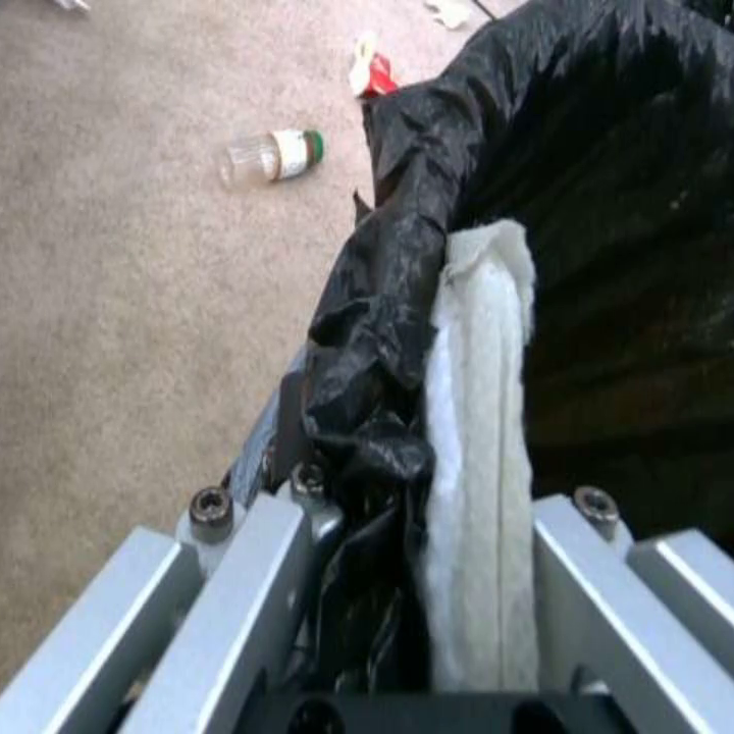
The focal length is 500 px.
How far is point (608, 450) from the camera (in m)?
0.193
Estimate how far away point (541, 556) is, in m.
0.086
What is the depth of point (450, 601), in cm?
9.1
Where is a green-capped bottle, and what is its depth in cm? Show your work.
Position in the image: (272, 156)
Edge pixels: (219, 168), (323, 148)
Apparent span = √((323 − 219)² + (168 − 148)²) = 106 px
Physical span ≈ 16.2 cm
Depth = focal length × physical span / apparent span = 500 × 16.2 / 106 = 76.4 cm
